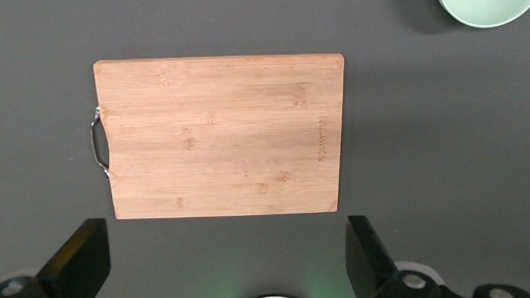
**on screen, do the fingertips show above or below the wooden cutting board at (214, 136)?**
Below

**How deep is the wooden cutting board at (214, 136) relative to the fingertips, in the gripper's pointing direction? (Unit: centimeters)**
40.1

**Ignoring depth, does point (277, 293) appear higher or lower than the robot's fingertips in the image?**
Lower

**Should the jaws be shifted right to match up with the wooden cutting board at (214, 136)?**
No

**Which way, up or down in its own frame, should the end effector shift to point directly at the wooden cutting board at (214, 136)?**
down

